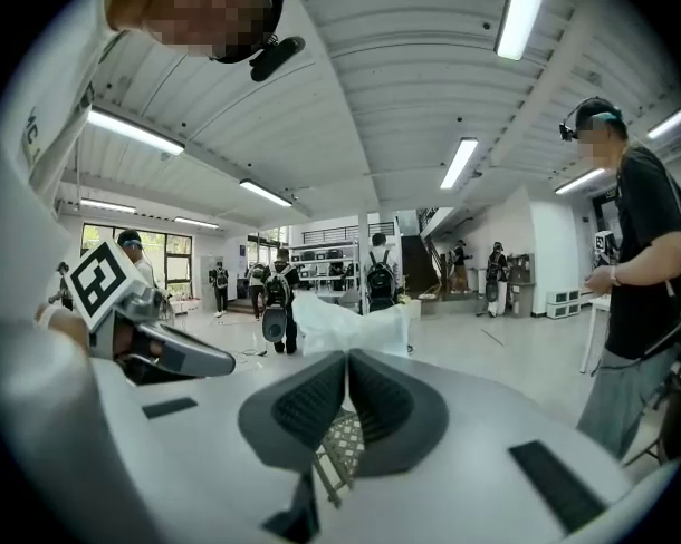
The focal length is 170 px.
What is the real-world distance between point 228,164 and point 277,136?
0.964 metres

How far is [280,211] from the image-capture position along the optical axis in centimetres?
424.1

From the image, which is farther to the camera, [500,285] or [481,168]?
[500,285]

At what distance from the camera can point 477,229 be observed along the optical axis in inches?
156.89

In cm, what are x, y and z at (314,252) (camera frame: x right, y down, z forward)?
(-66.2, -49.1, 419.9)

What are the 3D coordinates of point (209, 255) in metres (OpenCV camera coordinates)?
(-4.339, -0.505, 4.783)

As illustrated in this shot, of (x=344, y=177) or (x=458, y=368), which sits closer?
(x=458, y=368)

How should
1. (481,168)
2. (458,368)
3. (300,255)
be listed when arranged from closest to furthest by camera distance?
(458,368), (481,168), (300,255)

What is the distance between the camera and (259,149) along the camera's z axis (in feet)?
6.266

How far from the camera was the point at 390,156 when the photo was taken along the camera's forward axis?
2.252m

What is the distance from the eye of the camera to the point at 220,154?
181.1 centimetres

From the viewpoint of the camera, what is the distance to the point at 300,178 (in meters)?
2.829

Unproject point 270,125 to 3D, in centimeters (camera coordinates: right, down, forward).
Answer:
(-83.0, -170.6, 150.6)

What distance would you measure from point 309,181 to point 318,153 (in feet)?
2.729

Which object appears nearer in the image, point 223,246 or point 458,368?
point 458,368

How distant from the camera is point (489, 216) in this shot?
133.76 inches

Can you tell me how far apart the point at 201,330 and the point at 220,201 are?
2895mm

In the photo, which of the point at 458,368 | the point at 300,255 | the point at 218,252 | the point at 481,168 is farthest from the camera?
the point at 218,252

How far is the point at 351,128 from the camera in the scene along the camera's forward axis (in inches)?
59.13

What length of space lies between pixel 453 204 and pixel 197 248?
7705 millimetres

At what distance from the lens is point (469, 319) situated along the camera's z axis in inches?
115.16

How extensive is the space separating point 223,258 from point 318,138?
530.2 cm

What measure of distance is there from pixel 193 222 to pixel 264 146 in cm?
301.9
